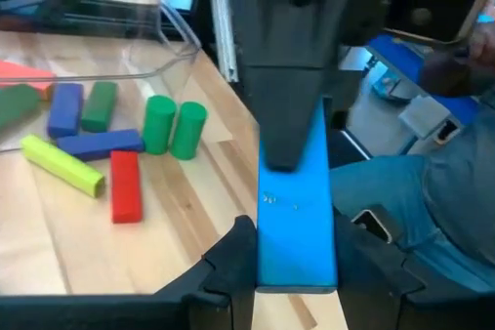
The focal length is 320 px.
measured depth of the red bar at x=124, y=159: 12 in
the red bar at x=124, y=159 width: 1 in
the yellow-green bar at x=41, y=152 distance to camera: 11 in
